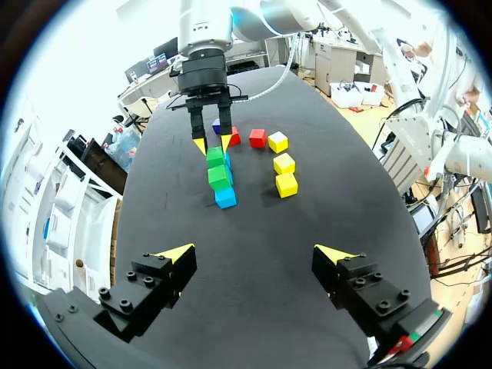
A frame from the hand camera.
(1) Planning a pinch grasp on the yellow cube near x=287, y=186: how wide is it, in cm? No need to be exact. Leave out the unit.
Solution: 3
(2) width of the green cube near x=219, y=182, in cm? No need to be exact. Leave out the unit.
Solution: 3
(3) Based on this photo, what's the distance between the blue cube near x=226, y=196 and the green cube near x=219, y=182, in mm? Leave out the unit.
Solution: 28
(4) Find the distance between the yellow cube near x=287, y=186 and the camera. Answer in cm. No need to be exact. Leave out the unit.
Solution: 26
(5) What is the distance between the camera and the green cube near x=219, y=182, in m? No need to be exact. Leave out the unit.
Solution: 0.26
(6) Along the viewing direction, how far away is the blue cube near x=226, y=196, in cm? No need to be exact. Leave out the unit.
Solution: 27
